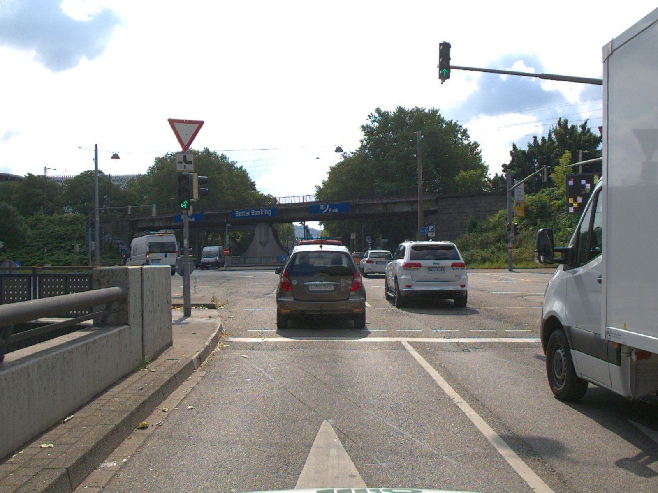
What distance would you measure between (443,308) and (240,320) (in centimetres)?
538

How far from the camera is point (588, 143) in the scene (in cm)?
579

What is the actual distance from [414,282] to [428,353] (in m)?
8.61

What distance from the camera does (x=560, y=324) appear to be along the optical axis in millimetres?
6829

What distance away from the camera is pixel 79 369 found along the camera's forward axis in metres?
5.59

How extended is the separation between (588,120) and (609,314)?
1.62m

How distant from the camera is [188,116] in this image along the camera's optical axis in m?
16.7

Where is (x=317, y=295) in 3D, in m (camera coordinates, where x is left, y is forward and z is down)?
(0.22, 13.03, 0.91)

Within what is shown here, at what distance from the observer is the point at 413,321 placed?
13336 mm

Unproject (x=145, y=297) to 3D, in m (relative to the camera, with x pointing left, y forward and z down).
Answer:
(2.22, 8.06, 0.59)

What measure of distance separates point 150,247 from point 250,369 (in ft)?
114

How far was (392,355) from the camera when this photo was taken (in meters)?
9.10

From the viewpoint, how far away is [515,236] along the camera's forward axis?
171 ft

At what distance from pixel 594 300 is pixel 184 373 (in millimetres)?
4378

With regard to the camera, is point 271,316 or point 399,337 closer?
point 399,337

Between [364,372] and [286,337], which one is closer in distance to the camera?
[364,372]

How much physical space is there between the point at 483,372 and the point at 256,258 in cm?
6550

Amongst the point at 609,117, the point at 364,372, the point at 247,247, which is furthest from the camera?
the point at 247,247

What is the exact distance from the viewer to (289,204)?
73.2m

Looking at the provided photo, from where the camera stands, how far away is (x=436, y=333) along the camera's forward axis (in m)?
11.5

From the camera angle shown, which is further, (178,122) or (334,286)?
(178,122)

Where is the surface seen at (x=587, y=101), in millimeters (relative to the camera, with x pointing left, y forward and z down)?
(-2265, 5787, -1209)

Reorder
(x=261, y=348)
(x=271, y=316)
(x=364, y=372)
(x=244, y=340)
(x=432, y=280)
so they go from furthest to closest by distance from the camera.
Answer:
(x=432, y=280)
(x=271, y=316)
(x=244, y=340)
(x=261, y=348)
(x=364, y=372)
